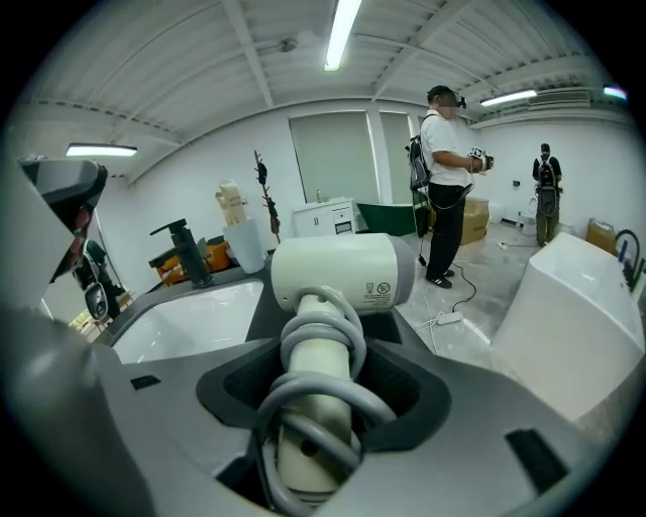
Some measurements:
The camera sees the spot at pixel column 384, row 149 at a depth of 2.5 m.
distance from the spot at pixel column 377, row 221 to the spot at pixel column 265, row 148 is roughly 2.3 m
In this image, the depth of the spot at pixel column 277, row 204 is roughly 2.6 m.
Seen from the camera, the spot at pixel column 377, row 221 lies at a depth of 2.5 m.
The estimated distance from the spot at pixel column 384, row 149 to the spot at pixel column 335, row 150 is 1.0 m.
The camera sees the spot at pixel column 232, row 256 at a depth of 2.3 m.
